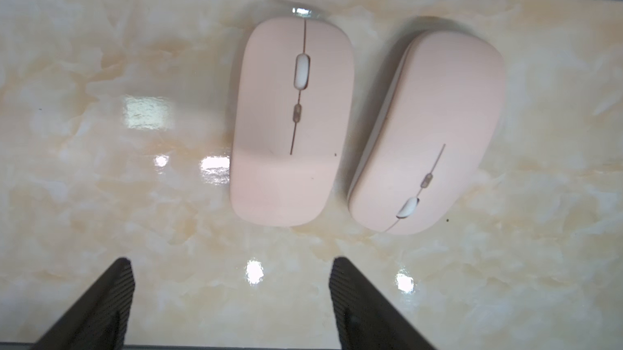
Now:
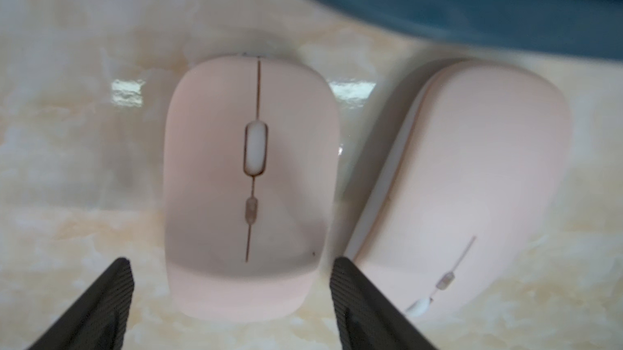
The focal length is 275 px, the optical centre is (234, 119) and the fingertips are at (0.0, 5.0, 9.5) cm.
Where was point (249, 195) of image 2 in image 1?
[296, 102]
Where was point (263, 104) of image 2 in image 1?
[308, 44]
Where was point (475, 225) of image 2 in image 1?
[445, 135]
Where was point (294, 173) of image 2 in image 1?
[325, 90]
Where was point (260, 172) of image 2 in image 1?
[304, 87]
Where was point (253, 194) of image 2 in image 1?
[299, 102]
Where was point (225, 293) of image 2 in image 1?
[273, 181]
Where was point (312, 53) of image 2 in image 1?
[337, 21]
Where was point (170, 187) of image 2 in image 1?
[245, 97]
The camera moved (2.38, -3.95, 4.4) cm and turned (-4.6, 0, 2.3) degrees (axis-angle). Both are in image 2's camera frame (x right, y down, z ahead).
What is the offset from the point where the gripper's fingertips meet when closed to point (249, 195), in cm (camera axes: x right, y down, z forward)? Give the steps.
Match in image 1: (296, 102)
Lens distortion: small
Corrected for the turn = (296, 102) rotated by (4.6, 0, -2.3) degrees = (295, 77)
Disparity in y = 77 − 195 = -118 px
Pixels from centre = 77 − 119 = -42 px
Depth = (focal length × move down − pixels from centre × move ahead) ÷ disparity = (275 × (-3.95) − (-42) × 4.4) ÷ (-118) = (-1086.25 − (-184.8)) ÷ (-118) = -901.45 ÷ (-118) = 7.6 cm
Right of the camera = (x − centre x) × depth ÷ focal length = (249 − 234) × 7.6 ÷ 275 = 0.4 cm
Down from the camera = (y − centre y) × depth ÷ focal length = (195 − 119) × 7.6 ÷ 275 = 2.1 cm
From the fingertips = (right, down, depth) − fingertips = (0.4, 2.1, 7.6) − (0.0, 5.0, 9.5) = (0.4, -2.9, -1.9) cm
Would closing now pinch that exact spot? no
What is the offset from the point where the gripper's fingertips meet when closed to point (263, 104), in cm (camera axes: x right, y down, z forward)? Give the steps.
Match in image 1: (308, 44)
Lens distortion: small
Corrected for the turn = (308, 44) rotated by (4.6, 0, -2.3) degrees = (306, 17)
Disparity in y = 17 − 104 = -87 px
Pixels from centre = 17 − 119 = -102 px
Depth = (focal length × move down − pixels from centre × move ahead) ÷ disparity = (275 × (-3.95) − (-102) × 4.4) ÷ (-87) = (-1086.25 − (-448.8)) ÷ (-87) = -637.45 ÷ (-87) = 7.3 cm
Right of the camera = (x − centre x) × depth ÷ focal length = (263 − 234) × 7.3 ÷ 275 = 0.8 cm
Down from the camera = (y − centre y) × depth ÷ focal length = (104 − 119) × 7.3 ÷ 275 = -0.4 cm
From the fingertips = (right, down, depth) − fingertips = (0.8, -0.4, 7.3) − (0.0, 5.0, 9.5) = (0.8, -5.4, -2.2) cm
Would closing now pinch that exact spot? no
